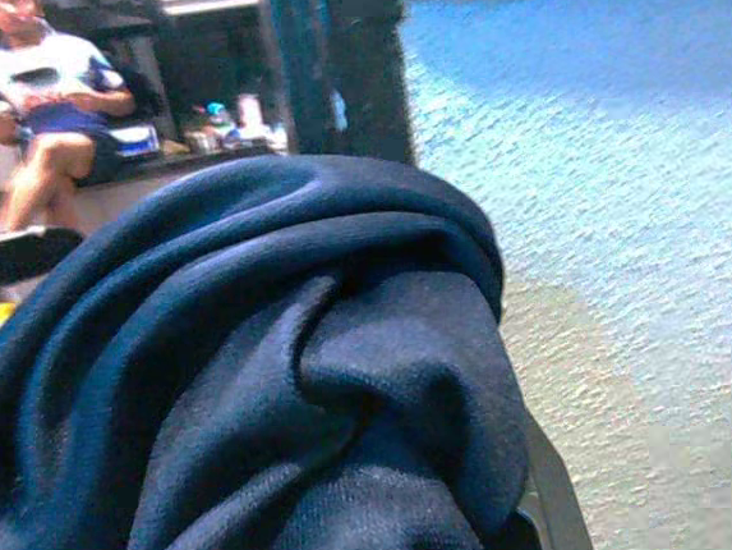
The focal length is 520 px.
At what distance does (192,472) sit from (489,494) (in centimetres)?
3.6

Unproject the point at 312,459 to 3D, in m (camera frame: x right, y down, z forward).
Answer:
(-0.006, 0.022, 0.062)

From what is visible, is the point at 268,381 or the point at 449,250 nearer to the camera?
the point at 268,381

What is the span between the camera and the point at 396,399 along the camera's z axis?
0.06 m

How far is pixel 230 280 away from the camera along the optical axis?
68mm

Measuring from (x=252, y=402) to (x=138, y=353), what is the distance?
1.7cm

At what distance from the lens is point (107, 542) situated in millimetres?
71

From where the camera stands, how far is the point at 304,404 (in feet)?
0.20

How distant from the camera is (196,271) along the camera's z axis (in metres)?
0.07

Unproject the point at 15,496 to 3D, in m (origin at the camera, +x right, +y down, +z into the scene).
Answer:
(-0.048, 0.030, 0.071)

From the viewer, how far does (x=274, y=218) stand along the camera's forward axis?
0.07 m

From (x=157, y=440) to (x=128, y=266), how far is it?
0.078 ft

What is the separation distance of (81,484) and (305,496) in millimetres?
31

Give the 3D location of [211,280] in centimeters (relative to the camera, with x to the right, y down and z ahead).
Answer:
(-2.0, 0.1, 6.7)

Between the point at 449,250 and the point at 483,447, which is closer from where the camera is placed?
the point at 483,447

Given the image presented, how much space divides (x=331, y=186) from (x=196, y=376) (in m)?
0.03

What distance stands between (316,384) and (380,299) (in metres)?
0.02

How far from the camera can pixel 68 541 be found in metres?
0.07

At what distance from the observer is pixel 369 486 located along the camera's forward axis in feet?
0.20

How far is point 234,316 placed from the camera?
0.227ft
